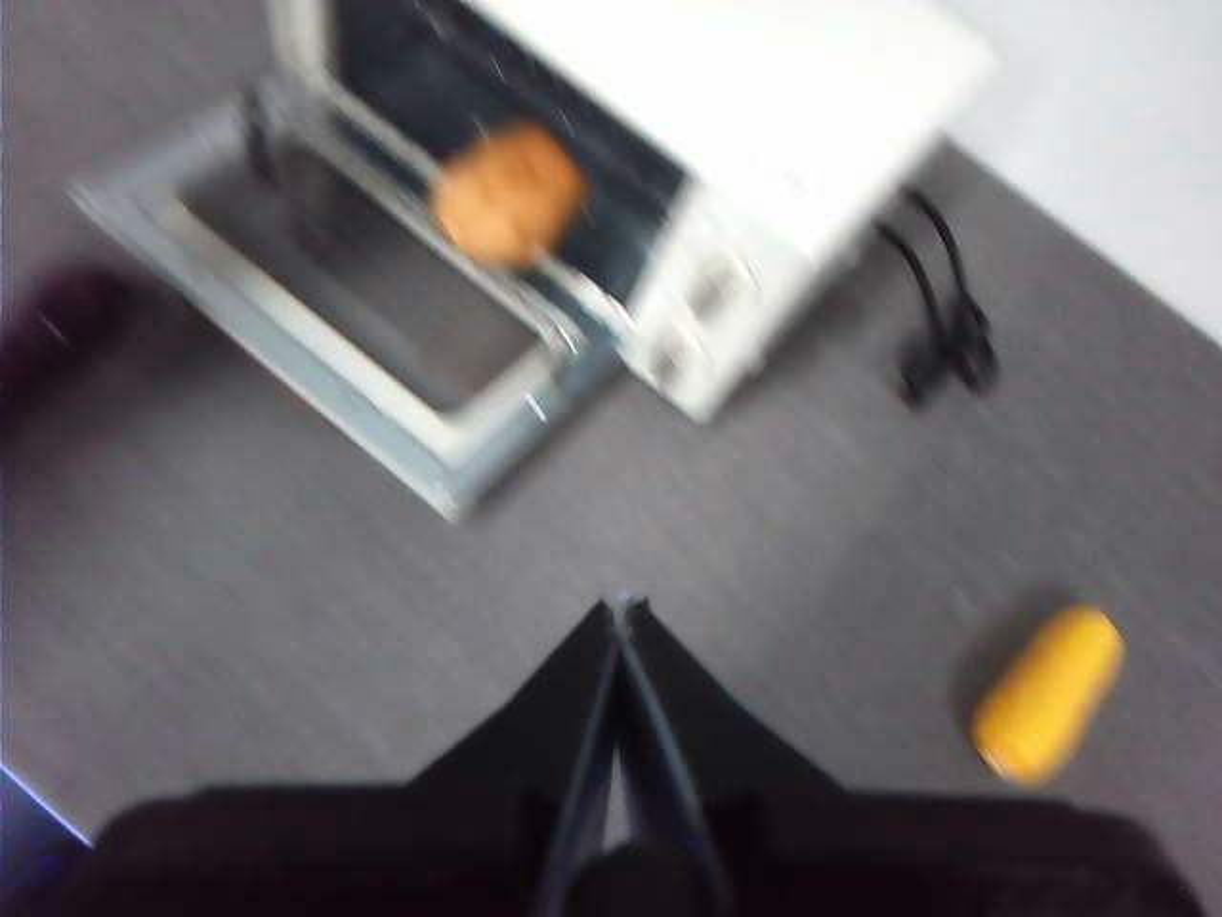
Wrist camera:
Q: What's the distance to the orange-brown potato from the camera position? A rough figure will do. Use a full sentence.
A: Looking through the camera, the orange-brown potato is about 454 millimeters away.
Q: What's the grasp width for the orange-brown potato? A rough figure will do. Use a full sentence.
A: The span of the orange-brown potato from edge to edge is 78 millimeters.
